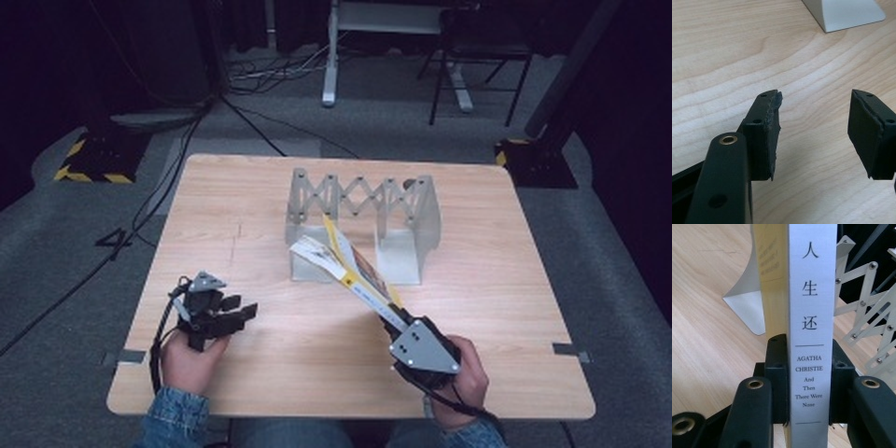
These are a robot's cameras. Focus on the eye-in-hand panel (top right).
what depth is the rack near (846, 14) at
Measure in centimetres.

20 centimetres, roughly.

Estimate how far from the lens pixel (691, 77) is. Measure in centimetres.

14 centimetres, roughly.

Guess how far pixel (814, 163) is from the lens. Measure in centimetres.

Its depth is about 13 centimetres.

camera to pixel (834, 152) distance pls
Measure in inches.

Maybe 5 inches.

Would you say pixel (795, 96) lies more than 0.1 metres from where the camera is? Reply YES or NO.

YES

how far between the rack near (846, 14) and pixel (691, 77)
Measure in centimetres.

Somewhere around 15 centimetres.

